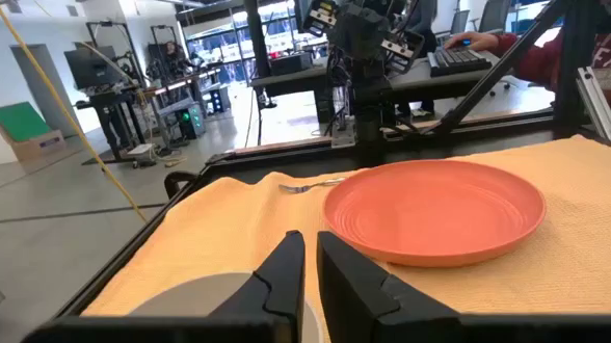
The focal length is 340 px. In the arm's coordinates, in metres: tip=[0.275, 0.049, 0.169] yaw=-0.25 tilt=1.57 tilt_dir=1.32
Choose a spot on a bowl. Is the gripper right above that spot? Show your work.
Bowl: at (207, 302)
Spot straight below the gripper: below the picture
Gap right in the picture: about -0.107 m
Gap up in the picture: about 0.154 m
Picture right, in the arm's axes = (cos(yaw), sin(yaw)) = (cos(-0.25), sin(-0.25)) = (0.969, -0.247)
Picture up, in the arm's axes = (-sin(yaw), cos(yaw)) = (0.247, 0.969)
Move = gap right * picture right + gap up * picture up = -0.107 * (0.969, -0.247) + 0.154 * (0.247, 0.969) = (-0.066, 0.176) m
Goal = tip + move = (0.275, 0.049) + (-0.066, 0.176) = (0.209, 0.225) m
Distance to move = sqrt((-0.066)^2 + 0.176^2) = 0.188 m
Lined up (within 0.02 m)? 0.188 >= 0.02, so no
